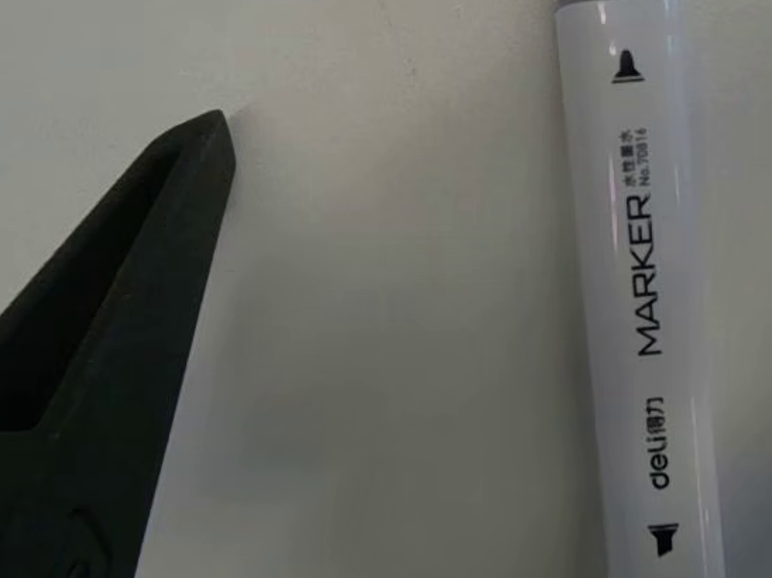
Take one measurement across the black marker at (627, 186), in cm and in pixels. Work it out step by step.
True span ≈ 1.6 cm
Opposite edges: (572, 191), (698, 180)
Apparent span = √((698 - 572)² + (191 - 180)²) = 126 px
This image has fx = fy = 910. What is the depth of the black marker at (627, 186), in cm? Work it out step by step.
Distance from the camera = focal length × true span / apparent span = 910 × 1.6 / 126 = 11.6 cm
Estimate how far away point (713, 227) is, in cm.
12.9
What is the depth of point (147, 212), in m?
0.100
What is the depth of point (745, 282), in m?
0.129
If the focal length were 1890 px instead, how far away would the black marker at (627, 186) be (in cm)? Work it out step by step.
Distance from the camera = focal length × true span / apparent span = 1890 × 1.6 / 126 = 24.0 cm
